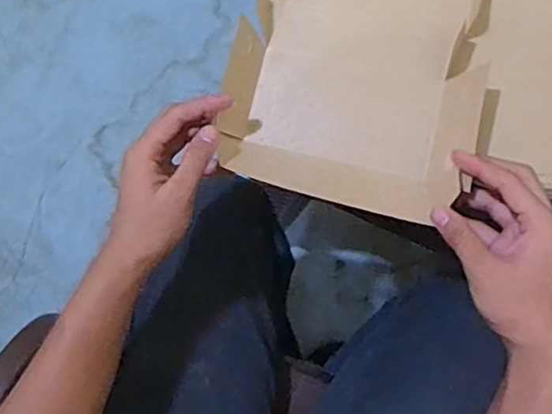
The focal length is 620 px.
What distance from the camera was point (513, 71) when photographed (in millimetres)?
568

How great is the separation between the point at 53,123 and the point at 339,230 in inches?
22.85

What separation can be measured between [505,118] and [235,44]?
9.71 inches

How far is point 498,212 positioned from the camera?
1.690 ft

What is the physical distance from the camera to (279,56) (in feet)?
1.81

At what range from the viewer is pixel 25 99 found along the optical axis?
1.18 m

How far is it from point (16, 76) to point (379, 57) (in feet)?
2.91

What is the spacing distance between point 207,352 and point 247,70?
0.28 m

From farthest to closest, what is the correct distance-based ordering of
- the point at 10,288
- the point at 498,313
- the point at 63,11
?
1. the point at 63,11
2. the point at 10,288
3. the point at 498,313

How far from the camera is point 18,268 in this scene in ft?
3.71

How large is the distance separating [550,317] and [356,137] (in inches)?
8.15

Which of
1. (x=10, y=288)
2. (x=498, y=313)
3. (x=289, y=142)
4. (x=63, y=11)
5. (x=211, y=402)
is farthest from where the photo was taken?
(x=63, y=11)

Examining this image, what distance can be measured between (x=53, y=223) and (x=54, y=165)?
0.359 feet

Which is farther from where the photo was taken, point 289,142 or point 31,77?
point 31,77

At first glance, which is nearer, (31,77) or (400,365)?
(400,365)

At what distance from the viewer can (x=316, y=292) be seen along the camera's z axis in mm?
1153

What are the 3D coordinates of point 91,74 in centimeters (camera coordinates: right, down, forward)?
(-36.6, -26.4, 120.8)

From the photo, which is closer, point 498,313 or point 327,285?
point 498,313

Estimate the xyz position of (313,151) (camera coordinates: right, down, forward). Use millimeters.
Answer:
(32, -48, 538)

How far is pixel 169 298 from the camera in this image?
619mm

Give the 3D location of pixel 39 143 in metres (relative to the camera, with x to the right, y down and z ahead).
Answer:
(-0.450, -0.120, 1.161)

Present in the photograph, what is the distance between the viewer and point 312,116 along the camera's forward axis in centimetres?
54.6

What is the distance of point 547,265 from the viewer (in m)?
0.45
